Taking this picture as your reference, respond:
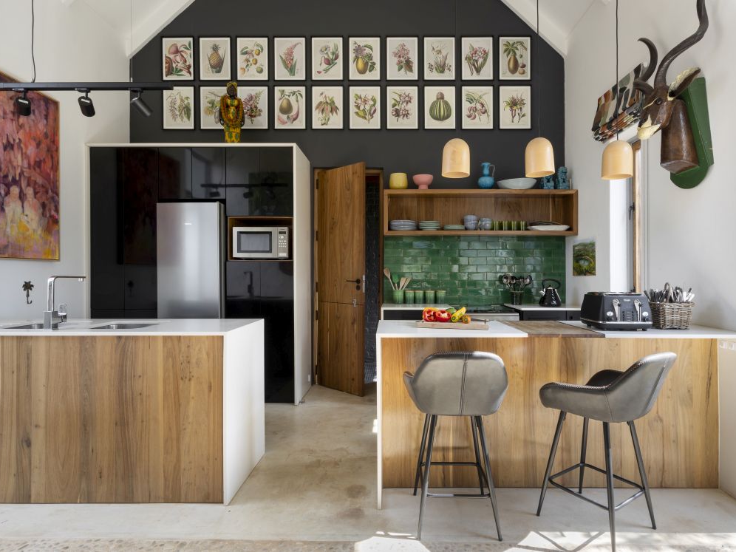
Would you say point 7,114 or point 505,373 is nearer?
point 505,373

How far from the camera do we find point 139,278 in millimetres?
4443

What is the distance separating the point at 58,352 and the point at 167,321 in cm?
70

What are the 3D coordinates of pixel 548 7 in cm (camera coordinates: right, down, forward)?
(179, -266, 473)

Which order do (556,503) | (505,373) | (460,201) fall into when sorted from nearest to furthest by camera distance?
(505,373) < (556,503) < (460,201)

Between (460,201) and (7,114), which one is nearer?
(7,114)

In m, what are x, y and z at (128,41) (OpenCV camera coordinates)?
(-2.48, -2.44, 5.12)

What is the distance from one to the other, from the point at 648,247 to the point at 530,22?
9.55 ft

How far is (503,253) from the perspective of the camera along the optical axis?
501 cm

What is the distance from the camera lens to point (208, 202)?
4.43m

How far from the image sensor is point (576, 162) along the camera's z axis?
4.65 meters

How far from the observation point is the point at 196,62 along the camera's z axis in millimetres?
5185

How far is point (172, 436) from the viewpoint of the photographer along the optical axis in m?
2.52

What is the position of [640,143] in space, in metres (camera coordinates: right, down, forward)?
(2.05, -0.99, 3.58)

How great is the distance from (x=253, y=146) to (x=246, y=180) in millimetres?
312

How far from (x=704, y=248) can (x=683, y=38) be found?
4.27ft

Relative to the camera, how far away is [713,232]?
2.65 m

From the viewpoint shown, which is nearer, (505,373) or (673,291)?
(505,373)

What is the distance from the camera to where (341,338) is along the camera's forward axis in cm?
483

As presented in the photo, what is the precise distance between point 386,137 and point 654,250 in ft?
9.39

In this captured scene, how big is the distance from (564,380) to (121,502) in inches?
95.0

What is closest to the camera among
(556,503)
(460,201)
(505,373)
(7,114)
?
(505,373)

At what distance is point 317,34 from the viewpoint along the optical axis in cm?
512
